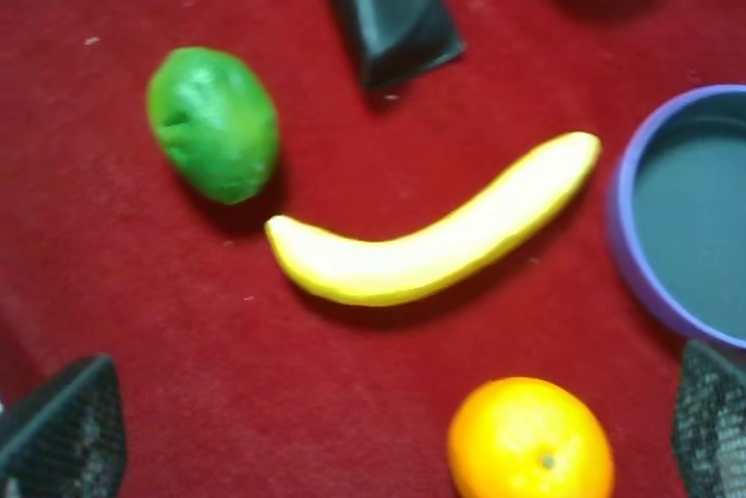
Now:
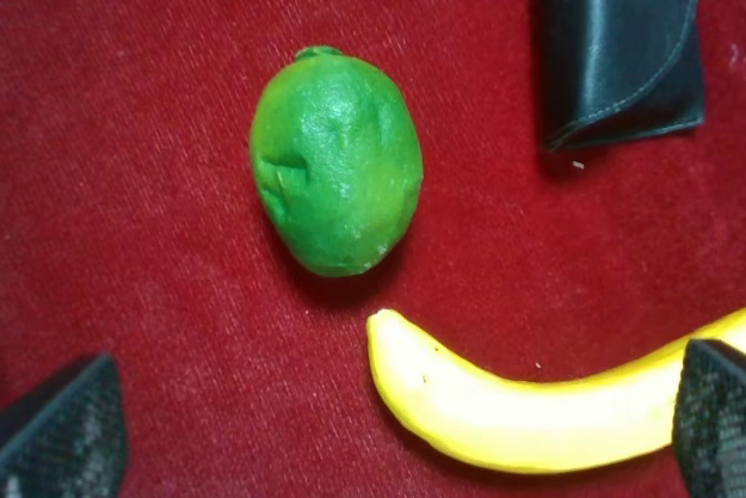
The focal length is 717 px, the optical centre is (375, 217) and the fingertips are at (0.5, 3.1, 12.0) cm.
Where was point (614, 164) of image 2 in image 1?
[415, 91]
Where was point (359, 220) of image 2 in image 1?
[235, 145]
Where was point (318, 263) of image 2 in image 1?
[217, 186]
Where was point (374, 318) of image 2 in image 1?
[270, 222]
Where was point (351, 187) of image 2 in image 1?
[221, 122]
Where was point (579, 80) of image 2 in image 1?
[361, 30]
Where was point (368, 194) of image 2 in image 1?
[234, 125]
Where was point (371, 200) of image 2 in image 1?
[238, 129]
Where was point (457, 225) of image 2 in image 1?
[321, 158]
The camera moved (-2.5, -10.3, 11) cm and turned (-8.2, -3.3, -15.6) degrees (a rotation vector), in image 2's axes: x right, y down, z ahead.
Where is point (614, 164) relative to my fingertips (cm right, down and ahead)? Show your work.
Match in image 1: (415, 91)
Lens distortion: small
Corrected for the turn = (415, 91) rotated by (8.2, 3.3, 15.6) degrees = (506, 4)
Parallax in y = 4 − 164 = -160 px
Pixels from centre = 4 − 217 = -213 px
Depth = (focal length × move down − pixels from centre × move ahead) ÷ parallax = (717 × (-10.3) − (-213) × 11) ÷ (-160) = (-7385.1 − (-2343)) ÷ (-160) = -5042.1 ÷ (-160) = 31.5 cm
Right of the camera = (x − centre x) × depth ÷ focal length = (614 − 375) × 31.5 ÷ 717 = 10.5 cm
Down from the camera = (y − centre y) × depth ÷ focal length = (164 − 217) × 31.5 ÷ 717 = -2.3 cm
From the fingertips = (right, down, depth) − fingertips = (10.5, -2.3, 31.5) − (0.5, 3.1, 12.0) = (10.0, -5.4, 19.5) cm
Would closing now pinch that exact spot? no
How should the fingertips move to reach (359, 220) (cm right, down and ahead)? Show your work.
Match in image 1: (235, 145)
Lens distortion: small
Corrected for the turn = (235, 145) rotated by (8.2, 3.3, 15.6) degrees = (313, 11)
Parallax in y = 11 − 220 = -209 px
Pixels from centre = 11 − 217 = -206 px
Depth = (focal length × move down − pixels from centre × move ahead) ÷ parallax = (717 × (-10.3) − (-206) × 11) ÷ (-209) = (-7385.1 − (-2266)) ÷ (-209) = -5119.1 ÷ (-209) = 24.5 cm
Right of the camera = (x − centre x) × depth ÷ focal length = (359 − 375) × 24.5 ÷ 717 = -0.5 cm
Down from the camera = (y − centre y) × depth ÷ focal length = (220 − 217) × 24.5 ÷ 717 = 0.1 cm
From the fingertips = (right, down, depth) − fingertips = (-0.5, 0.1, 24.5) − (0.5, 3.1, 12.0) = (-1.0, -3.0, 12.5) cm
Would closing now pinch that exact spot? no
